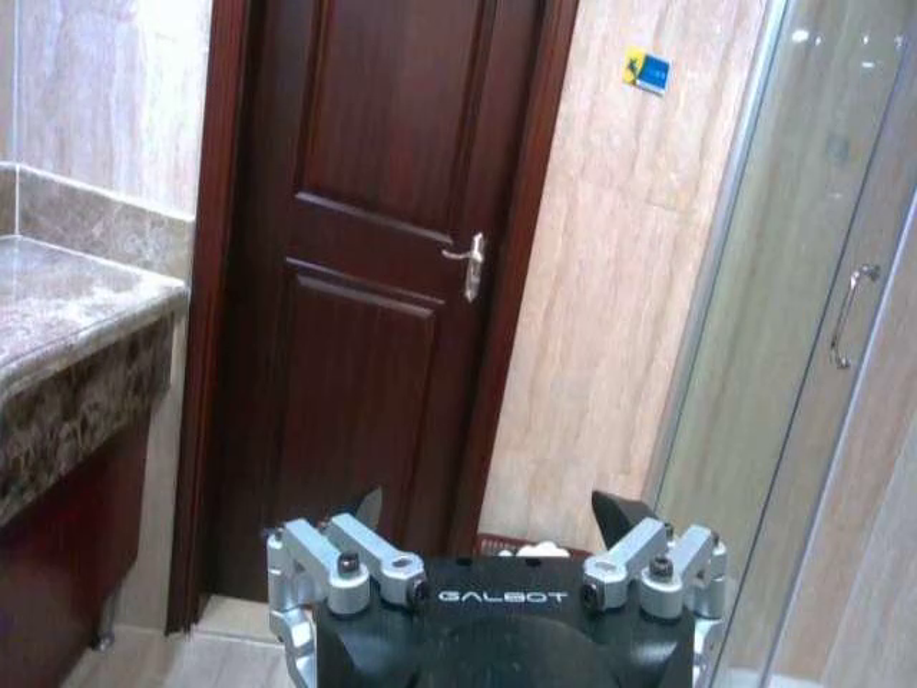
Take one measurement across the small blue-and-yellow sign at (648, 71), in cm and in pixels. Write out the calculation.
True size ≈ 11.9 cm
Edges: (626, 63), (666, 78)
Size in pixels = √((666 - 626)² + (78 - 63)²) = 43 px
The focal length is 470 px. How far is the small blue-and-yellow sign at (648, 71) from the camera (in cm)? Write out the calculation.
Depth = focal length × true size / size in pixels = 470 × 11.9 / 43 = 130.1 cm
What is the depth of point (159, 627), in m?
1.362
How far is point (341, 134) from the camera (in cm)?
127.7
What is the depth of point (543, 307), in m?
1.338
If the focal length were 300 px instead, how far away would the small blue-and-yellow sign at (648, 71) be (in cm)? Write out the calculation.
Depth = focal length × true size / size in pixels = 300 × 11.9 / 43 = 83.0 cm
